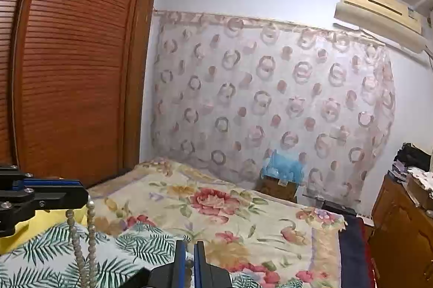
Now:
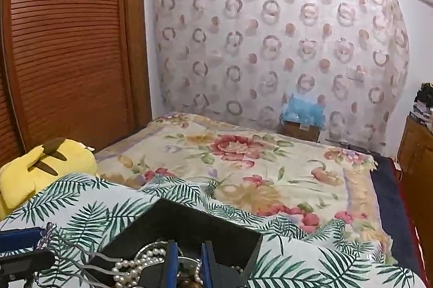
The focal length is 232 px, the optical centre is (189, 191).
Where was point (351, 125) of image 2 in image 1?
[328, 182]
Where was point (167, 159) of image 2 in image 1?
[149, 207]
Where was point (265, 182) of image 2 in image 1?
[235, 239]
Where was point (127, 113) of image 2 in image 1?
[117, 155]
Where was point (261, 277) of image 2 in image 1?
out of view
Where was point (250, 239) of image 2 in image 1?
out of view
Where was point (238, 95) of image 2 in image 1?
[224, 146]
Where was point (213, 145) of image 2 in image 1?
[193, 197]
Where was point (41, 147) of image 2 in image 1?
hidden
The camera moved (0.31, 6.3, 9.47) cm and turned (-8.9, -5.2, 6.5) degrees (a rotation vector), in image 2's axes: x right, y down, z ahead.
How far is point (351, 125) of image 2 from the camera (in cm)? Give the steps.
Match in image 1: (328, 182)
Lens distortion: too large to triangulate
Depth ≈ 153.4 cm
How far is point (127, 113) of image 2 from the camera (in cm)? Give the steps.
Match in image 1: (117, 155)
Lens distortion: too large to triangulate
Depth ≈ 129.8 cm
